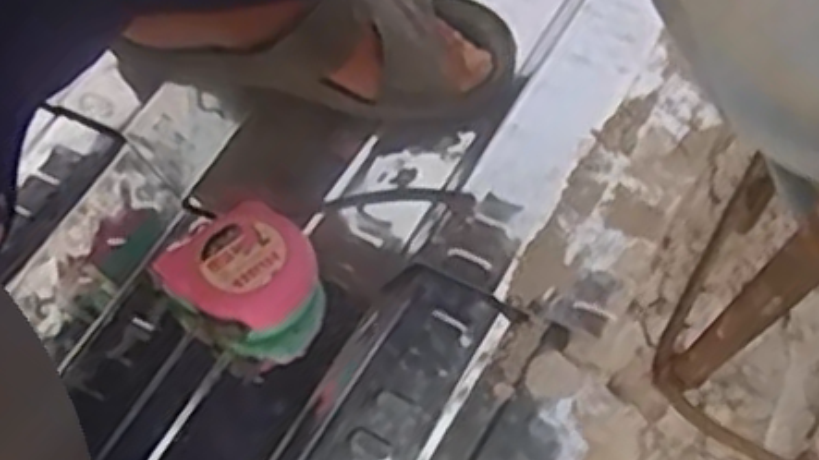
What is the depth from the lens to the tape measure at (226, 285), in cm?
64.2
